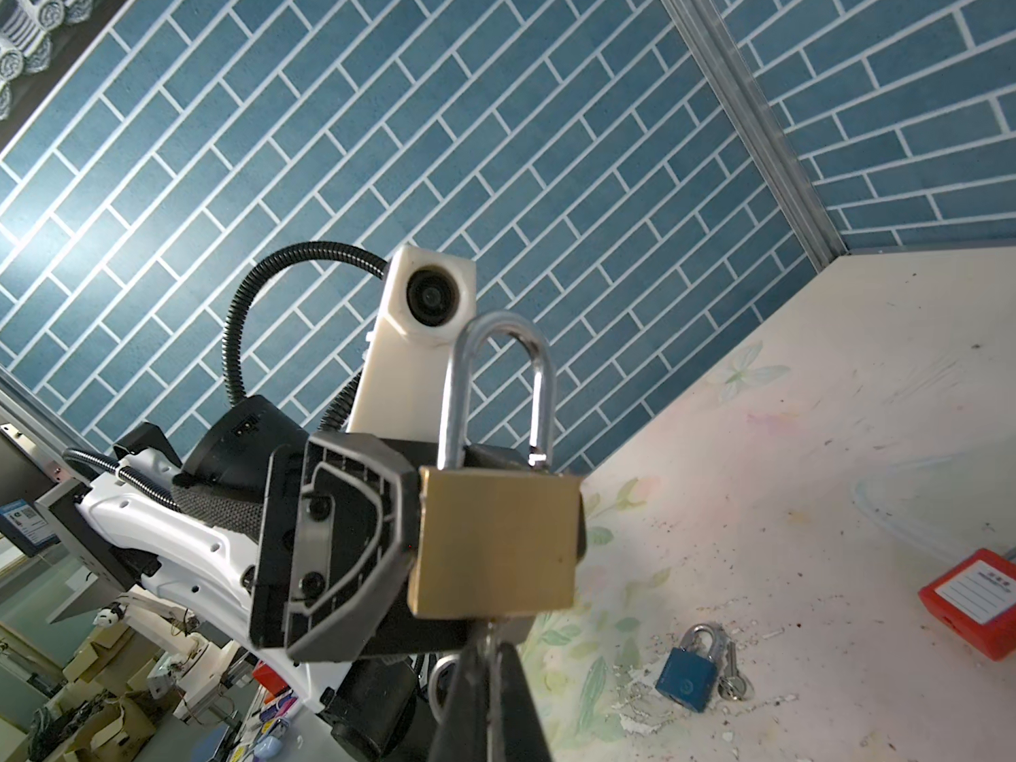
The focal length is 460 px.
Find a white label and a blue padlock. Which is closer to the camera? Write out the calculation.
White label: at (983, 592), depth ≈ 26.2 cm
Blue padlock: at (687, 677), depth ≈ 35.4 cm
Depths: 26.2 < 35.4
Closer: white label
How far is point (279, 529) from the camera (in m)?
0.156
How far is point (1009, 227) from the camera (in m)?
0.479
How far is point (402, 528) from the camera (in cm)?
9.3
